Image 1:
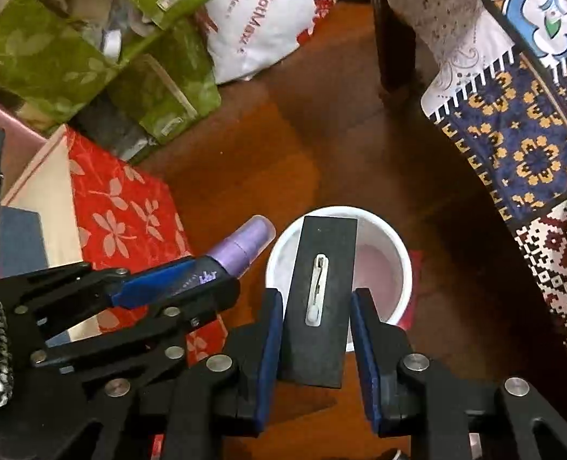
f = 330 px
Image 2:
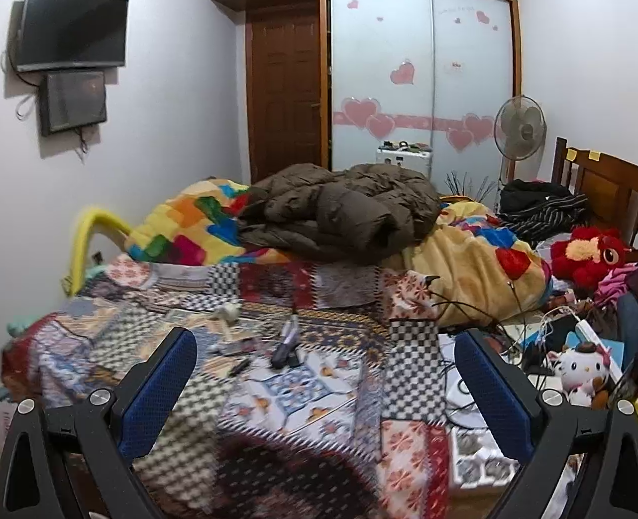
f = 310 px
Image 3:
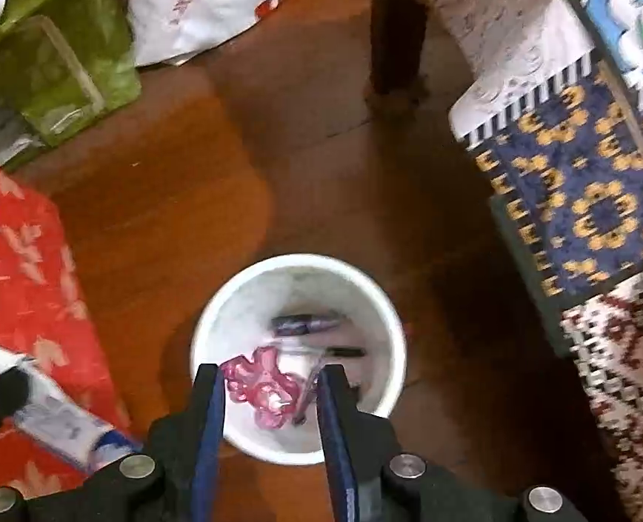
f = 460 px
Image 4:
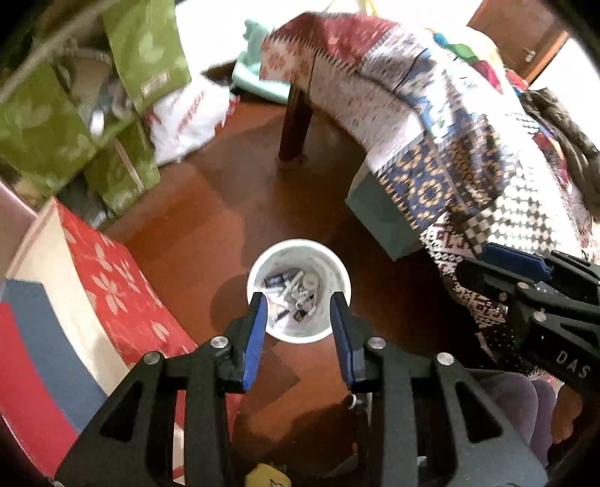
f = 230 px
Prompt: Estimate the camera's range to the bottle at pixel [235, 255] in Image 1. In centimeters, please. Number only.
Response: 18.3

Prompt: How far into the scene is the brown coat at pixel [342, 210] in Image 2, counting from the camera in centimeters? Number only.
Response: 65.5

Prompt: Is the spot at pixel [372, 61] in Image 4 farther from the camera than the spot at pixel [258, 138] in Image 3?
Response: no

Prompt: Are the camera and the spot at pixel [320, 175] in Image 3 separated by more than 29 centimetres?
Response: yes

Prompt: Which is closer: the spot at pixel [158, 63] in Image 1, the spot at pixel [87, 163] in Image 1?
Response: spot at pixel [87, 163] in Image 1

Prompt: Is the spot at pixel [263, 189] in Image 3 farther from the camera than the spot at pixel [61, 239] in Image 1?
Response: yes

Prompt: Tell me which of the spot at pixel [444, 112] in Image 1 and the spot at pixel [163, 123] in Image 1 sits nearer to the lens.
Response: spot at pixel [444, 112] in Image 1

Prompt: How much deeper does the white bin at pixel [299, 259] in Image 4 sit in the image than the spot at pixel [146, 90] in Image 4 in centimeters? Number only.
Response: 21.2

